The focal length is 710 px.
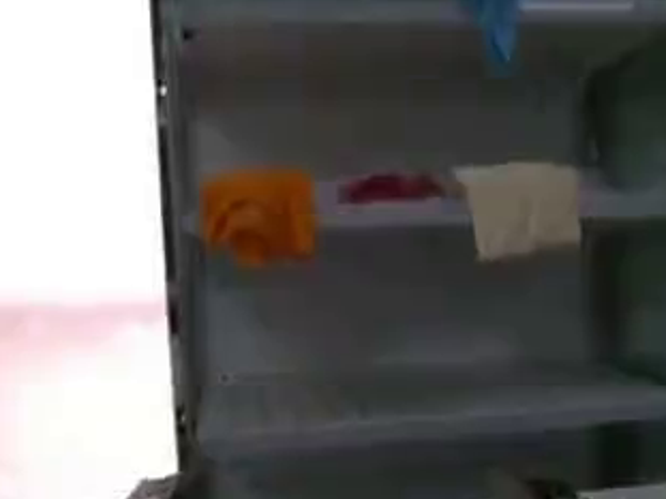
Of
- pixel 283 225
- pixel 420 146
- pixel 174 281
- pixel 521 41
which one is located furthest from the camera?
pixel 420 146

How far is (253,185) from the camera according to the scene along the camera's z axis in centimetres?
114.2

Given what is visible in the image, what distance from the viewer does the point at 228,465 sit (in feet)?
4.84

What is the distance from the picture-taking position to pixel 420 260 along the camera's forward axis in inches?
61.56

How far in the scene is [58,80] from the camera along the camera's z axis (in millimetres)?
1667

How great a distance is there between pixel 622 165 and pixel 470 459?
720mm

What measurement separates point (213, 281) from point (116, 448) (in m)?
0.53

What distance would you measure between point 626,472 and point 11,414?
4.681 ft

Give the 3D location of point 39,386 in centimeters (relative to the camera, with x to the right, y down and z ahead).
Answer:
(-71.0, 33.1, 165.1)

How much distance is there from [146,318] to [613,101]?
115.9 centimetres

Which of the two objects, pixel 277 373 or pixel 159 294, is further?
pixel 159 294

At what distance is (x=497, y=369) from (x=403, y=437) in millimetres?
423

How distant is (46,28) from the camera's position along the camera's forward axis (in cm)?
166.7

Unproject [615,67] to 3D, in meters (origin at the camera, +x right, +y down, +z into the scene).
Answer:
(0.596, -0.382, 1.559)

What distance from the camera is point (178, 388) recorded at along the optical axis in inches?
40.25

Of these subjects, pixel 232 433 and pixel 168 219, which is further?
pixel 232 433

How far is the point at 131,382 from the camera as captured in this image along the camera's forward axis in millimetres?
1673

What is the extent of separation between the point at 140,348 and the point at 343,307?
520 millimetres

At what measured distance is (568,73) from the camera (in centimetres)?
163.0

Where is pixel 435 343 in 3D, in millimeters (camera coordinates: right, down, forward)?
(226, 212, 1573)

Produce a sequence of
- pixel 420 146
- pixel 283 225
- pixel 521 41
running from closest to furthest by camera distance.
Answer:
pixel 283 225 → pixel 521 41 → pixel 420 146

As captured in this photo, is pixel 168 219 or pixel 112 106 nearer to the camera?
pixel 168 219

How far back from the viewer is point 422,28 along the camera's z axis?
1.29 metres
